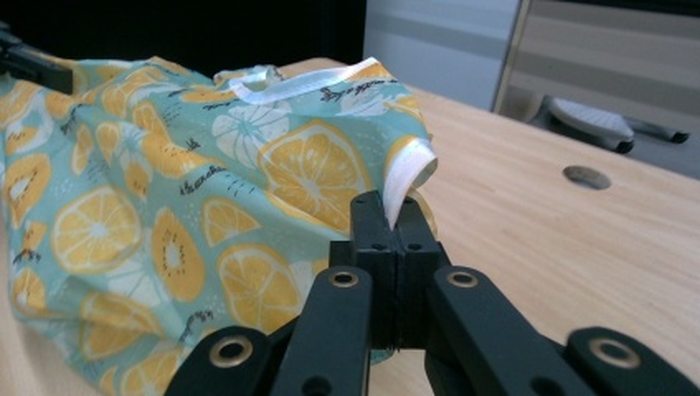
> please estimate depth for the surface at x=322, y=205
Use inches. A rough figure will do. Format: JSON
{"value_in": 6}
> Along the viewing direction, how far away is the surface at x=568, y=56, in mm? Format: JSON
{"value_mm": 1236}
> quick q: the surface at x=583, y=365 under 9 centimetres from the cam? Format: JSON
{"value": true}
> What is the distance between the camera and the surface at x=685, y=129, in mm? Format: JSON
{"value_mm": 1109}
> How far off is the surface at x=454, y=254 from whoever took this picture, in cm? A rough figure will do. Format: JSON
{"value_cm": 31}
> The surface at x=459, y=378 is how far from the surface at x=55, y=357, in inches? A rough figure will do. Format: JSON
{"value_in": 11}
